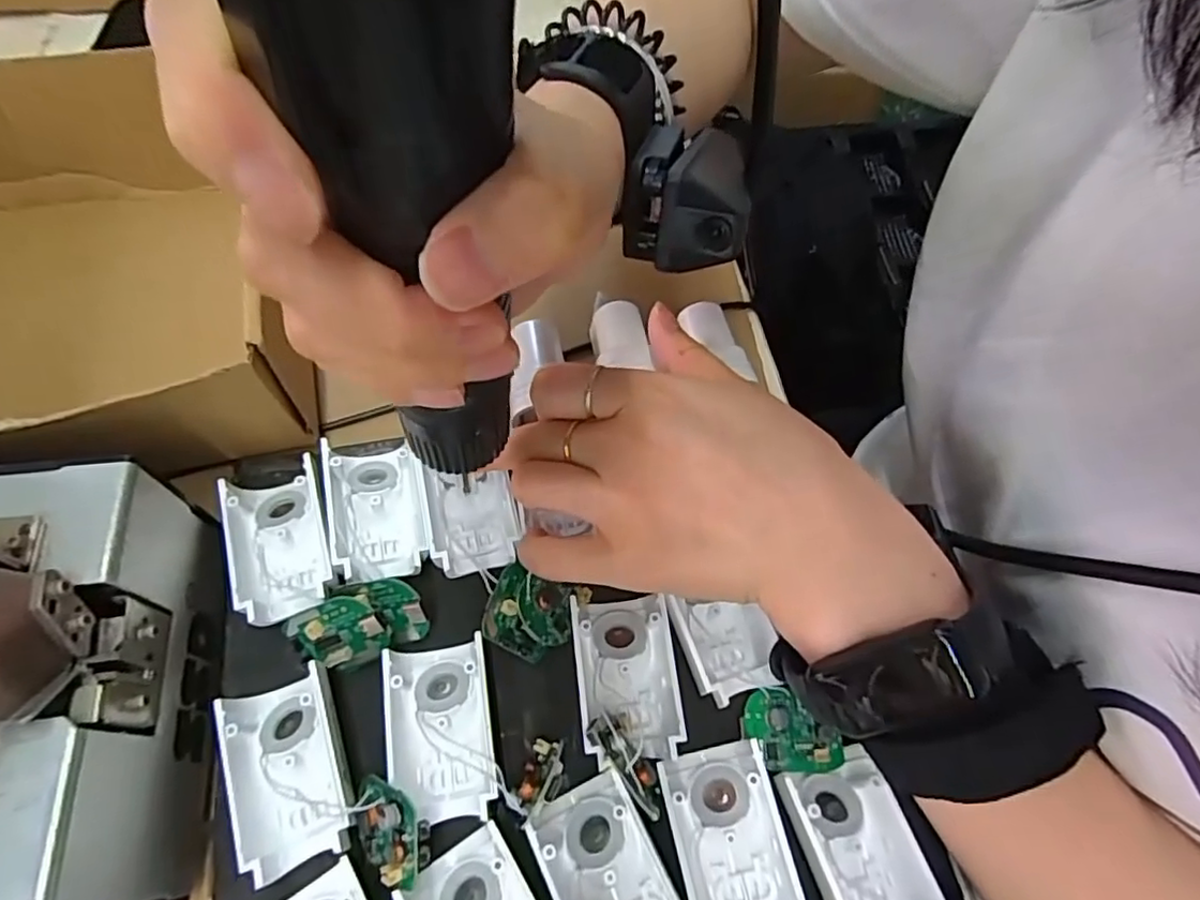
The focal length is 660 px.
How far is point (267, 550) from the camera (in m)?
0.243
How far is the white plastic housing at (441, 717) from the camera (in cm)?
22.6
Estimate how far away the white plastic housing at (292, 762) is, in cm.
22.0
